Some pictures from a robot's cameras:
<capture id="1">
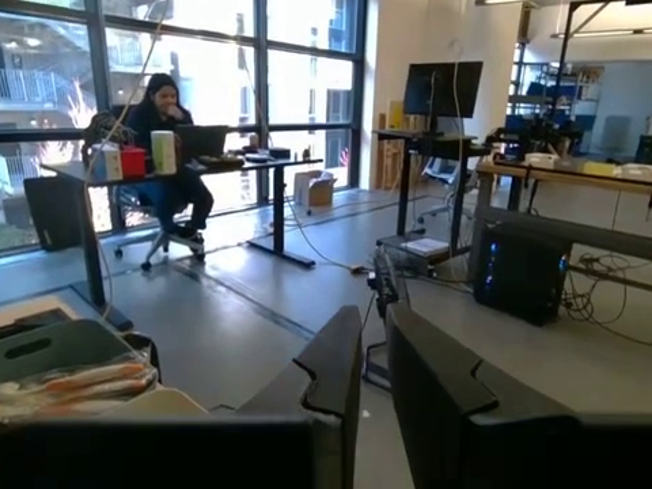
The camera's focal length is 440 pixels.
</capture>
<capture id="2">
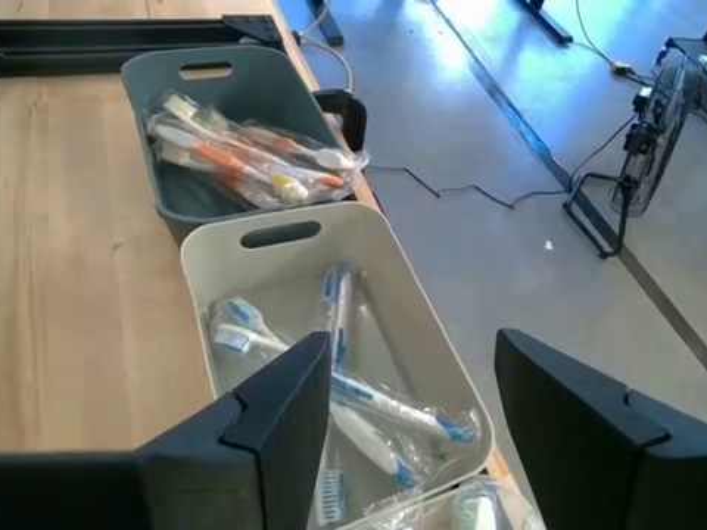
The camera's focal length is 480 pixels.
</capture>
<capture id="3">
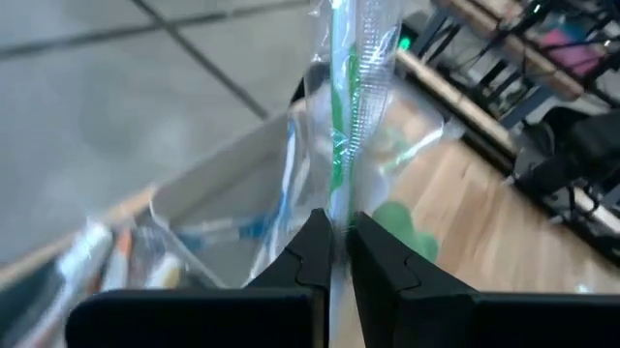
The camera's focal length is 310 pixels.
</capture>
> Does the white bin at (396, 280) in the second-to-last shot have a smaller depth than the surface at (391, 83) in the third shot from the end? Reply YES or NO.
YES.
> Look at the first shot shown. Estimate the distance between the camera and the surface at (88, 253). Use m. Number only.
2.39
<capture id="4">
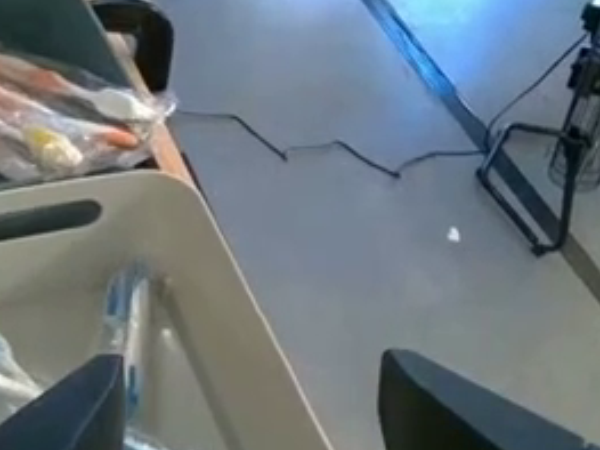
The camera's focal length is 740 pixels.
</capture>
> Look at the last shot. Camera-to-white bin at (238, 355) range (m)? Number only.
0.32
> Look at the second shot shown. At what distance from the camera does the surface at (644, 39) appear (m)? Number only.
2.80
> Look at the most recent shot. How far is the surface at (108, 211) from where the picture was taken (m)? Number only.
0.34
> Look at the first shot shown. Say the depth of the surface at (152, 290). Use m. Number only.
2.84
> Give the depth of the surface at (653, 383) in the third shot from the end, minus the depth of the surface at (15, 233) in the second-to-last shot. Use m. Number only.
0.43
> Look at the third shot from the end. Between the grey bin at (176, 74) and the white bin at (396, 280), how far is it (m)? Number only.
0.28
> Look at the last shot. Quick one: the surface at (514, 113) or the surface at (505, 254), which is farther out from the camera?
surface at (514, 113)
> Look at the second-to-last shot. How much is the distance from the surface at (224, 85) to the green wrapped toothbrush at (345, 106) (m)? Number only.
1.77
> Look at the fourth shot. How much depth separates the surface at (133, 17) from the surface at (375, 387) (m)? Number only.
0.94
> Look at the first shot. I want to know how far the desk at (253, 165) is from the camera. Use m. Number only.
2.69
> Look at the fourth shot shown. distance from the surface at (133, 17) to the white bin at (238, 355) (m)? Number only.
0.27
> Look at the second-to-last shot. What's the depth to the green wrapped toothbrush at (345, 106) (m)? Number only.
0.09
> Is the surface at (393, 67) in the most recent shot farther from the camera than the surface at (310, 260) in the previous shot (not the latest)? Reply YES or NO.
YES.
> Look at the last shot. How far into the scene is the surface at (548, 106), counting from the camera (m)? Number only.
2.19
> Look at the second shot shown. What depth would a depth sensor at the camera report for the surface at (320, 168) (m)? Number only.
0.36
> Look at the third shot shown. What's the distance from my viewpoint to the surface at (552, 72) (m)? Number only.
1.30
